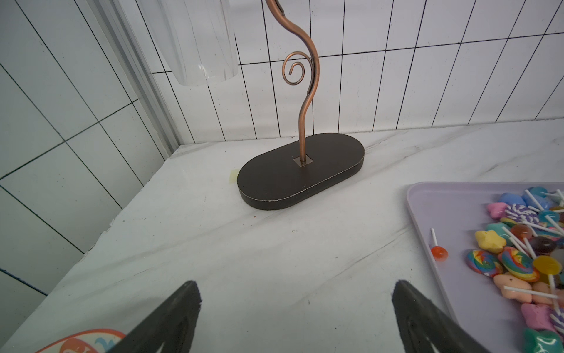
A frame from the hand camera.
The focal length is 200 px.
**Question:** How far ahead along the tool axis is the lilac tray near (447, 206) from the TCP? Report lengths in m. Answer in JSON.
**Answer:** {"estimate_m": 0.134}

**Question:** Which way, and how far, should the hand shift sideways to be centered on the lilac tray? Report lengths in m. Answer in JSON. Positive means right.
**Answer:** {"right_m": 0.185}

